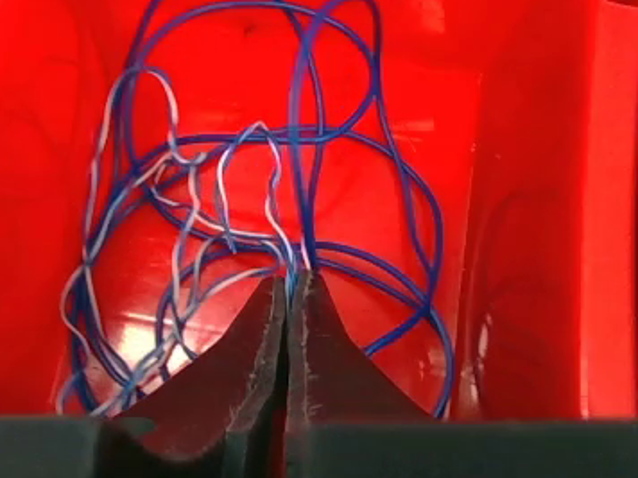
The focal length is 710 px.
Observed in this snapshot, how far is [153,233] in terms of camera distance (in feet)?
0.60

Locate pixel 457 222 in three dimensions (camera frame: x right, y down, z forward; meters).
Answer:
(0.036, -0.004, 0.185)

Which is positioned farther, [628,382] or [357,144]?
[357,144]

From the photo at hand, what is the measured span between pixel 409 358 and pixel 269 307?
0.07 metres

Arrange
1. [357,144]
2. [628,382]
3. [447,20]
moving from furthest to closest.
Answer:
[357,144]
[447,20]
[628,382]

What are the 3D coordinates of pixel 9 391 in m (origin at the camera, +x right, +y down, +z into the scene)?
(-0.063, 0.031, 0.146)

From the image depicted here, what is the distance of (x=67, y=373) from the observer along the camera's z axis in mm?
171

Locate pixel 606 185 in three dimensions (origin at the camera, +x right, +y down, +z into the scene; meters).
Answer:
(0.047, -0.009, 0.114)

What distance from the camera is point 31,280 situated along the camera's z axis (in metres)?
0.15

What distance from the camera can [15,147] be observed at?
129mm

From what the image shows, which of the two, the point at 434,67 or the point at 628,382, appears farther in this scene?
the point at 434,67

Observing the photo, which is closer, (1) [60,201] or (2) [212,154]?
(1) [60,201]

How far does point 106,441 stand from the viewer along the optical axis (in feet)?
0.11

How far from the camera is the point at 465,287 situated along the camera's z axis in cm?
17.8

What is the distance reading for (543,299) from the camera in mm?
126

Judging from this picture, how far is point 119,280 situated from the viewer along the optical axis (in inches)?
7.02

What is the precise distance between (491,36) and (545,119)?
45 mm

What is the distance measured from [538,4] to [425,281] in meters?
0.07

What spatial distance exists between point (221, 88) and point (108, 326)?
0.227ft

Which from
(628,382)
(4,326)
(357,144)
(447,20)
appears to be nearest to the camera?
(628,382)

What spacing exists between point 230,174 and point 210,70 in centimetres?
3.0

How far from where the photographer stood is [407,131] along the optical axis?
0.19 m

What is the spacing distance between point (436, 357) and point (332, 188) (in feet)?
0.17
